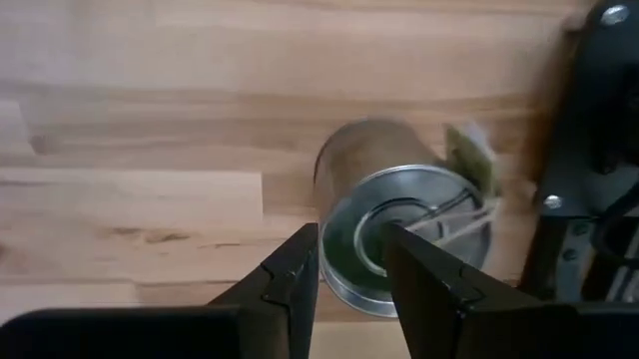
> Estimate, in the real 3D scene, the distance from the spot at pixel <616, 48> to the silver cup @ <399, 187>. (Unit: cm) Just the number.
14.9
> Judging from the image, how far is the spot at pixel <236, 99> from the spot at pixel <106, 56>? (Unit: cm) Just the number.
7.7
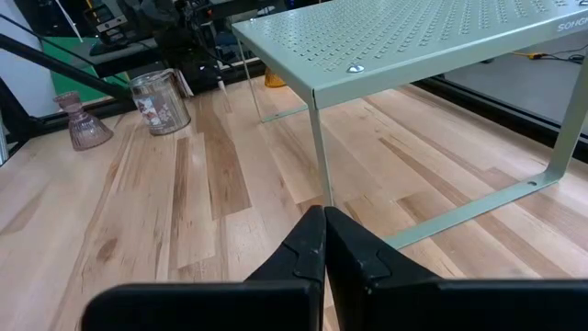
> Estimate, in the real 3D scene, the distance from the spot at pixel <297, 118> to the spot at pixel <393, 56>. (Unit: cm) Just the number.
30.9
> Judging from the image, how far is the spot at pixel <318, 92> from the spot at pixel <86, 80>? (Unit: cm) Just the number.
64.9
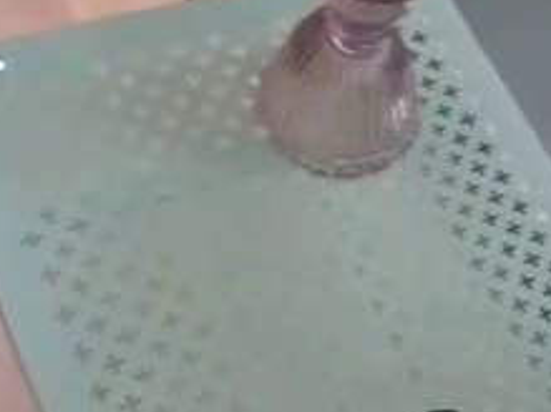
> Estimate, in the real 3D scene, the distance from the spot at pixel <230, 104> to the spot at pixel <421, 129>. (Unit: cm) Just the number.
8.1
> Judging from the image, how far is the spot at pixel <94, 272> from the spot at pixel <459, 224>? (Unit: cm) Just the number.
14.3
